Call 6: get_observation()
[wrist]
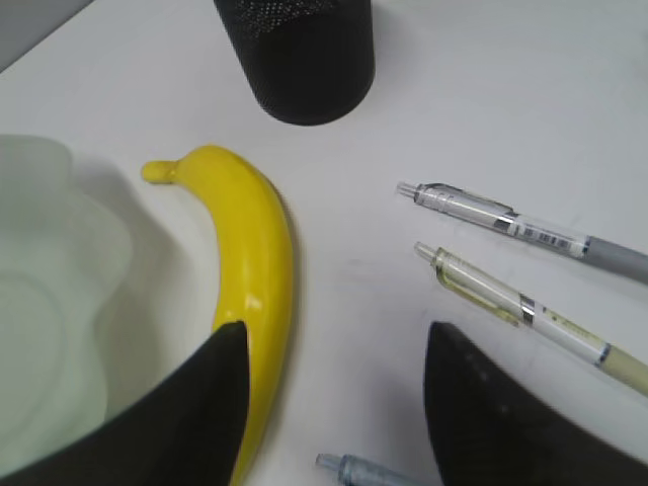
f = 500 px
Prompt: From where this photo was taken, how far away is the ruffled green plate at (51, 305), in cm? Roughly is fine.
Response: around 27 centimeters

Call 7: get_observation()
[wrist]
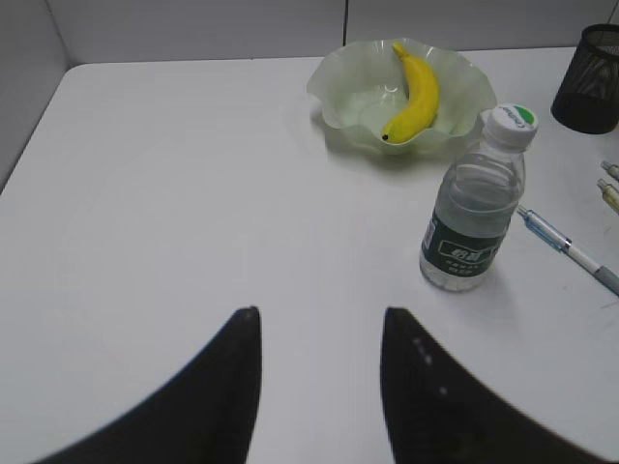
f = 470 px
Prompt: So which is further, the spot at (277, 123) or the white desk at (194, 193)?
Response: the spot at (277, 123)

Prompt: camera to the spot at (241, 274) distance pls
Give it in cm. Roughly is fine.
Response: around 43 centimeters

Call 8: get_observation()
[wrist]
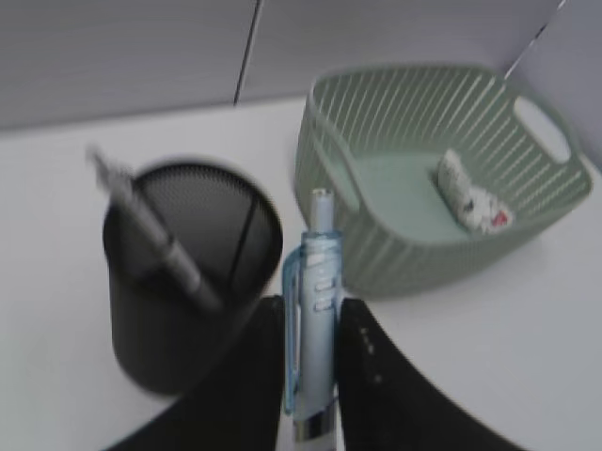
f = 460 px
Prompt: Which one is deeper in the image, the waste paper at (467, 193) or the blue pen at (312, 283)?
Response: the waste paper

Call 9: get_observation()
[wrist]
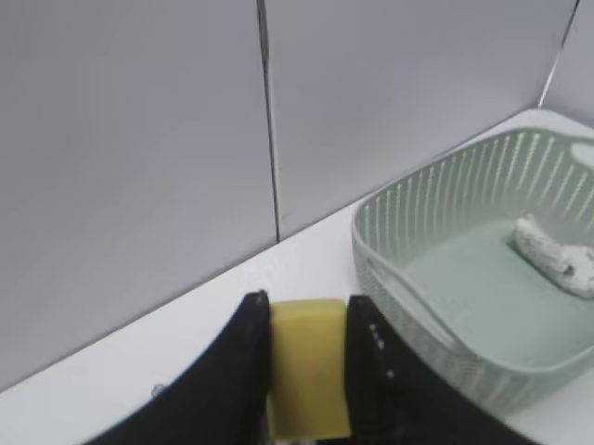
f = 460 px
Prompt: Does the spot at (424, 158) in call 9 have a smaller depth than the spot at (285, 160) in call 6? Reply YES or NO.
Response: NO

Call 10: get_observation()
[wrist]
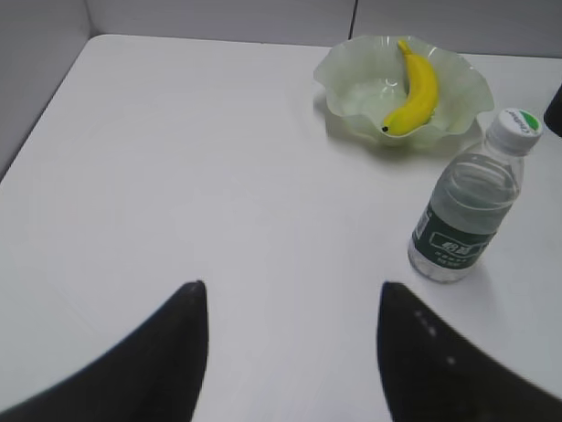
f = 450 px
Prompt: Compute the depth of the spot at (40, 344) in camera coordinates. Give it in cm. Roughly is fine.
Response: around 37 centimeters

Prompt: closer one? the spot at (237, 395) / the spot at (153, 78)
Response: the spot at (237, 395)

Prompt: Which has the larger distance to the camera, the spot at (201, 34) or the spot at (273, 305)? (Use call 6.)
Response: the spot at (201, 34)

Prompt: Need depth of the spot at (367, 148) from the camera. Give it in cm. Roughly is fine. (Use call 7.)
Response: around 55 centimeters

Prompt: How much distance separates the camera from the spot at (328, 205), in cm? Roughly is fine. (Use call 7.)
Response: around 49 centimeters

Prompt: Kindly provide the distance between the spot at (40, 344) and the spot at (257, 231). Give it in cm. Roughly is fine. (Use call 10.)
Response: around 21 centimeters

